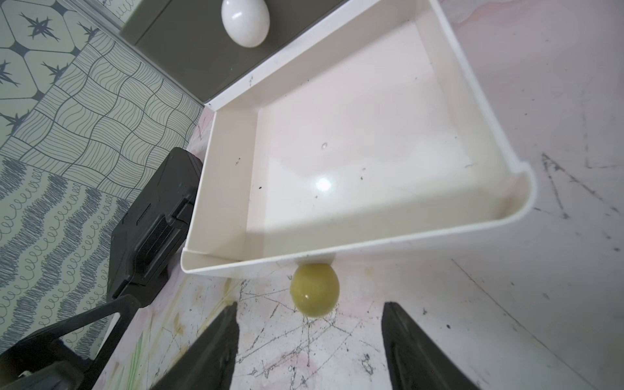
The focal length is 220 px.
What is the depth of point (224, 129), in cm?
21.9
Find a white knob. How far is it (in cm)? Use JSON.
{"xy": [243, 14], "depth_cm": 12.6}
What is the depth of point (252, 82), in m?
0.19
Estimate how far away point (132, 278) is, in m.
0.35
